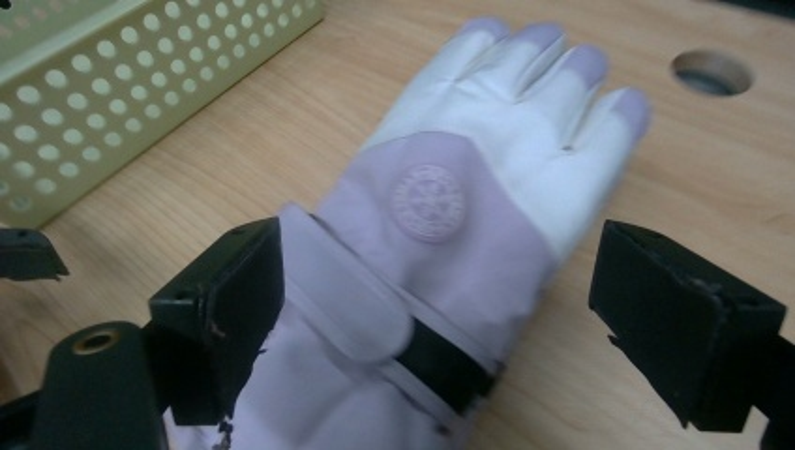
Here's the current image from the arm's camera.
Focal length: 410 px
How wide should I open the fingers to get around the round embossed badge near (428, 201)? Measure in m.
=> 0.027m.
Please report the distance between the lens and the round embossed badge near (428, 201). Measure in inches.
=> 6.1in.
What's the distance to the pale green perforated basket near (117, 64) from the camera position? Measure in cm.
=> 23.3cm.
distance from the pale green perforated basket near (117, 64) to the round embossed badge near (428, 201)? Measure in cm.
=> 20.7cm.
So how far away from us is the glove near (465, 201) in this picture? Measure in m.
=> 0.156m.
